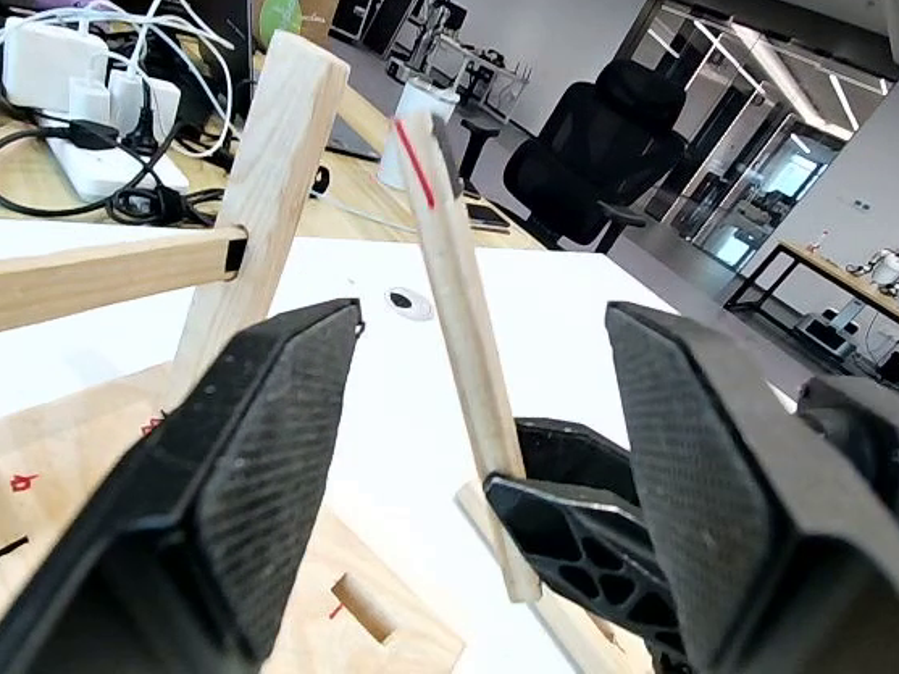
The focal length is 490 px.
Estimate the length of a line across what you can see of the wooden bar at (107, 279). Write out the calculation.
Actual span ≈ 2.3 cm
Edges: (102, 246), (111, 304)
Apparent span = √((111 - 102)² + (304 - 246)²) = 59 px
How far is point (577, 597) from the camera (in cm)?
14.4
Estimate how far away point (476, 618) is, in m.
0.286
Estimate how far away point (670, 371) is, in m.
0.072
